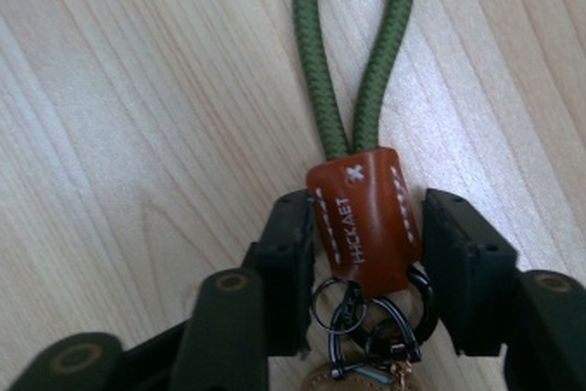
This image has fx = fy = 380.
Q: camera to the orange leather tag at column 356, row 185 distance pls
Tell me briefly.
A: Maybe 8.2cm.
Q: 5.1cm wide hole, the orange leather tag at column 356, row 185 pass or not
Return a boolean.
A: True
Q: what length is the orange leather tag at column 356, row 185
Tell me briefly.
A: Probably 3.2cm.
